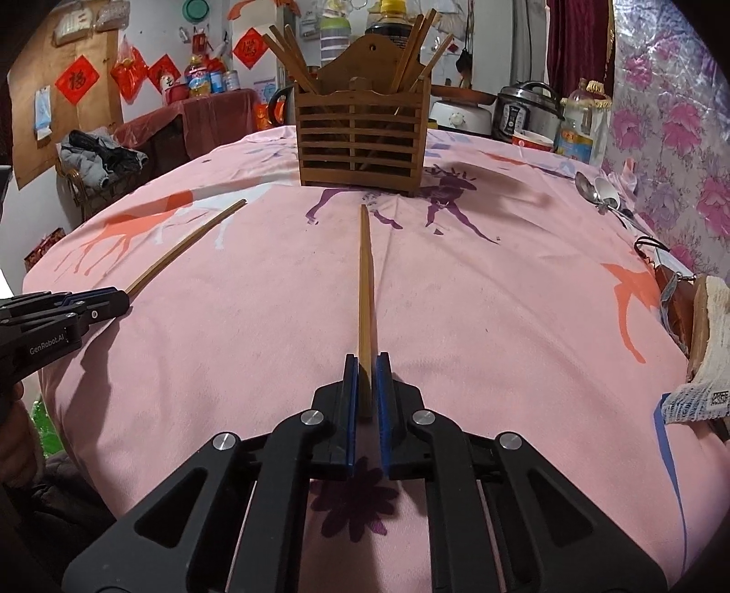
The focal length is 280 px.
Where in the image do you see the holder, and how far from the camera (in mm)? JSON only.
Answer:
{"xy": [361, 142], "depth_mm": 278}

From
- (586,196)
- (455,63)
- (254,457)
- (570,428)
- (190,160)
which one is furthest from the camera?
(455,63)

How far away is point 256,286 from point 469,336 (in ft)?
0.442

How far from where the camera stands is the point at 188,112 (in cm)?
119.8

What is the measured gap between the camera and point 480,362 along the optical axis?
5.07 inches

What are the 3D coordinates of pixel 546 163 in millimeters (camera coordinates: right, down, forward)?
(424, -301, 506)

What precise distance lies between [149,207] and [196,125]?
1585 millimetres

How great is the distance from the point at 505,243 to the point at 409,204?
10.5cm

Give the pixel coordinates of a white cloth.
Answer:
(718, 353)

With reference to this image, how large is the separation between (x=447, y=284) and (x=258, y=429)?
0.138 meters

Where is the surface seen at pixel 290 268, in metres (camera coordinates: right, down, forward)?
(-0.052, -0.016, 0.192)

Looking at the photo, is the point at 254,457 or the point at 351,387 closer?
the point at 254,457

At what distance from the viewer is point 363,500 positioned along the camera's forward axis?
8.1cm

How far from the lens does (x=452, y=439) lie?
69 millimetres

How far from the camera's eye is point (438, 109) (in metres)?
0.783

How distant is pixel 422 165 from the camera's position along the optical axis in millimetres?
285

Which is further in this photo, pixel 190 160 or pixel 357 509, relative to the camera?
pixel 190 160

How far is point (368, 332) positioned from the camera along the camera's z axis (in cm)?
14.3

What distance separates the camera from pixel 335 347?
13.9 cm
